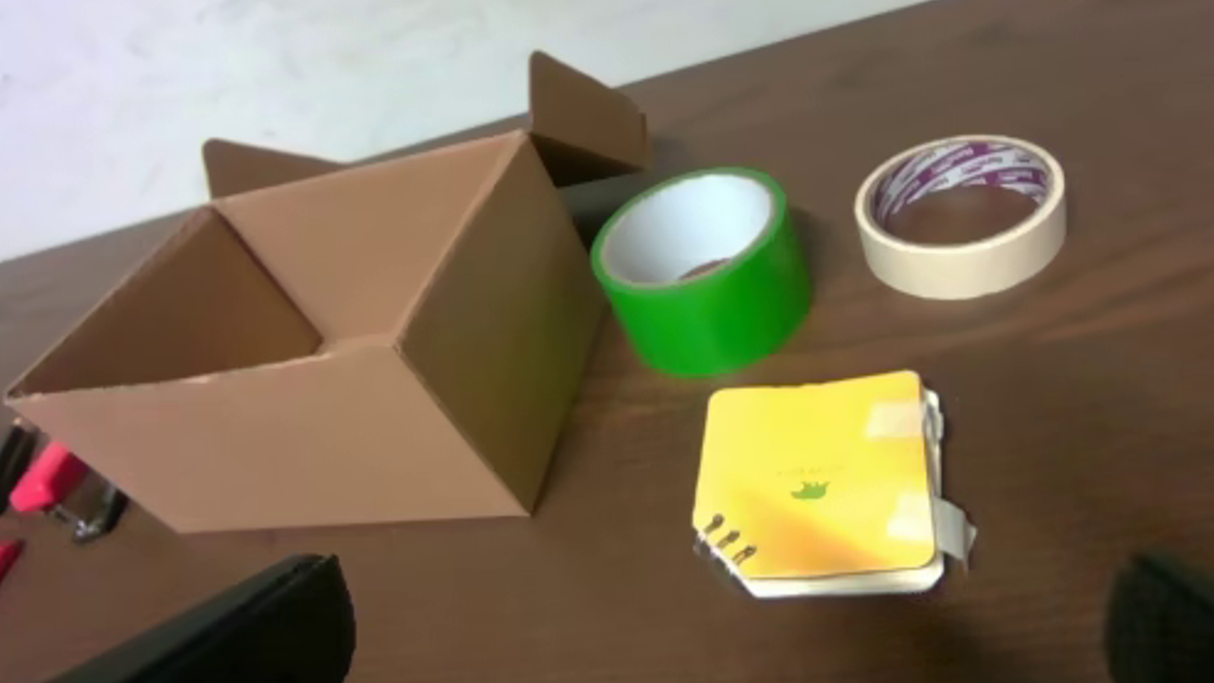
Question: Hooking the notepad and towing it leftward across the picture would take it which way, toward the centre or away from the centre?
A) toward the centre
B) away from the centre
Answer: A) toward the centre

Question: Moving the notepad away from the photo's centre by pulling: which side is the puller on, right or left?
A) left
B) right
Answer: B) right

